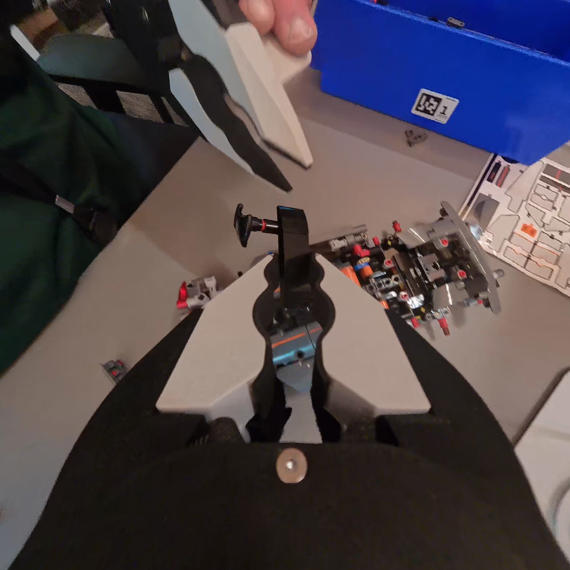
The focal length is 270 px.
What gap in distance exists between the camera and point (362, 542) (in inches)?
1.60

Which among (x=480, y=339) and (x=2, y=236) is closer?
(x=2, y=236)

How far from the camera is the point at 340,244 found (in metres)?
0.237

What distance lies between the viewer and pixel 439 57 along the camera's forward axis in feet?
0.774

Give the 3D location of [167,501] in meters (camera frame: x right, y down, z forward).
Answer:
(-0.019, 0.036, 0.046)

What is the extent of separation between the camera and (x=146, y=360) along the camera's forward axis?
76mm

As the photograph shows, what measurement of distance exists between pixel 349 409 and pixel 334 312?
0.107 feet

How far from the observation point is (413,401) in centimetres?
6.4

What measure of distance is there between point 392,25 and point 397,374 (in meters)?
0.308

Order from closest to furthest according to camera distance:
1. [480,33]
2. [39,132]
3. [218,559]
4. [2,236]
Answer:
[218,559], [2,236], [39,132], [480,33]

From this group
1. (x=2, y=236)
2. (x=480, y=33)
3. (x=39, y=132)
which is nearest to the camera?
(x=2, y=236)

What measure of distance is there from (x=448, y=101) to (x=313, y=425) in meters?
0.347

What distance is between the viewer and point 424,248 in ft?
0.788

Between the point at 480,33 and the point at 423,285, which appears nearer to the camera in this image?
the point at 423,285

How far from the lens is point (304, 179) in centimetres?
29.9

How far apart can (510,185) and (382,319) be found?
1.051ft

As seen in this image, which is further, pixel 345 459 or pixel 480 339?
pixel 480 339

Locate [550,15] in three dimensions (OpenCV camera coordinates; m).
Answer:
(0.321, -0.326, 0.304)

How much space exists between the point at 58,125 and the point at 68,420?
0.839 feet

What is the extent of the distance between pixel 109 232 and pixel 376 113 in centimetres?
33.3

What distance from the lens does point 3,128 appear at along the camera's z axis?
0.687ft

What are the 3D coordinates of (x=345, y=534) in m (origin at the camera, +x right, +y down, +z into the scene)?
(0.010, 0.039, 0.042)

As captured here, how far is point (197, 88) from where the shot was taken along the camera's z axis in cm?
15.5
